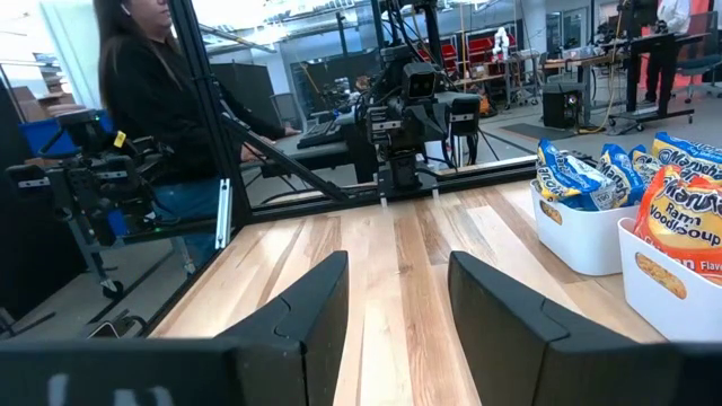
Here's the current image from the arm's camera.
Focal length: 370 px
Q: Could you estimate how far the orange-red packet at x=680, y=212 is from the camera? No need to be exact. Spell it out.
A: two hundred seventy-one millimetres
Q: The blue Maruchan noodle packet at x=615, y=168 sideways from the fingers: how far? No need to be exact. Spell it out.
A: two hundred sixty-nine millimetres to the right
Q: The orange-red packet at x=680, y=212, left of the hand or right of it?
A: right
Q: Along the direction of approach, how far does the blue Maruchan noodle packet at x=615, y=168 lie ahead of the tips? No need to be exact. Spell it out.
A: three hundred two millimetres
